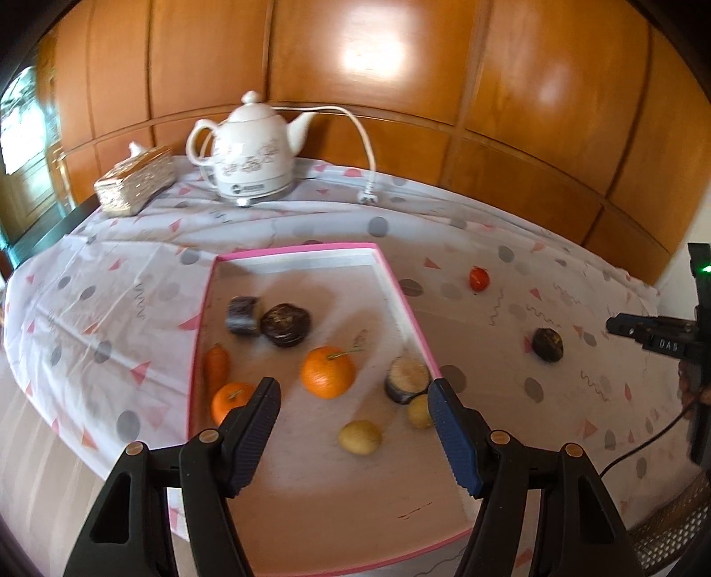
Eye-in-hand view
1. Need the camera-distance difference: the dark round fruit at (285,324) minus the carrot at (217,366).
3.0 centimeters
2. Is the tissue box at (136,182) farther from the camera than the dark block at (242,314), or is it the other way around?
the tissue box
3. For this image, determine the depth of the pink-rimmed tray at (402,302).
25.6 centimeters
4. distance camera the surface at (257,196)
42.1 centimeters
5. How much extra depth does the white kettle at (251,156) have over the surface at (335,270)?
4.8 centimeters
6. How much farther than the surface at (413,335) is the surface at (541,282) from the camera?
14.6 centimeters
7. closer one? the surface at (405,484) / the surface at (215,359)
the surface at (405,484)
